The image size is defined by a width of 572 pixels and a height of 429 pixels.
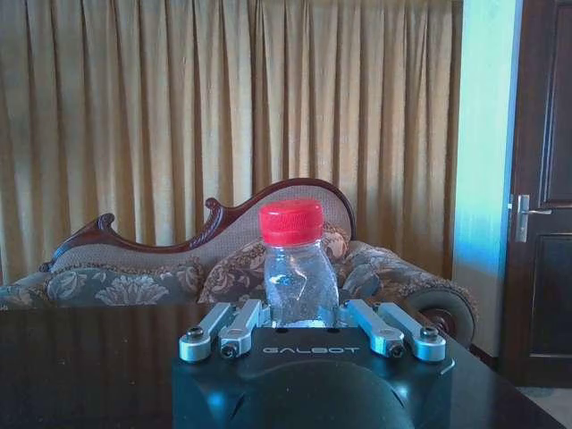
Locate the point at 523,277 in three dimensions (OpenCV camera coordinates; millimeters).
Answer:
(1219, 308, 1756)

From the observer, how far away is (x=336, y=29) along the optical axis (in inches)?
97.28

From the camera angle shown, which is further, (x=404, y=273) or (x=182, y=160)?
(x=182, y=160)

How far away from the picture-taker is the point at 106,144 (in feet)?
7.659

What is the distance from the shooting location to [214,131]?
94.25 inches

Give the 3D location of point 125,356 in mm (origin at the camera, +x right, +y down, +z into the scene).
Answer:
(-247, 220, 548)

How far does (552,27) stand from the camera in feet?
5.350

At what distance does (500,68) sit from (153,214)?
2273mm

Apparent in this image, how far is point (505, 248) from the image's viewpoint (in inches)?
70.52

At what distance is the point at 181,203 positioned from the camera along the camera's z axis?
2442mm

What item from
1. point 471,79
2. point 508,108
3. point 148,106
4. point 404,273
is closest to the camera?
point 404,273

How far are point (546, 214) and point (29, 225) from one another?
10.099 feet

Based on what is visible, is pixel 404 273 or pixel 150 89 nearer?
pixel 404 273

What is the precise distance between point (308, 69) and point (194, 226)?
1376mm

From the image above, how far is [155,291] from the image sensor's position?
5.430 feet

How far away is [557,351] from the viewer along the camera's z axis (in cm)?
178.3

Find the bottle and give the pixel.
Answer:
(297,269)

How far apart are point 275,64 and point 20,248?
7.043ft
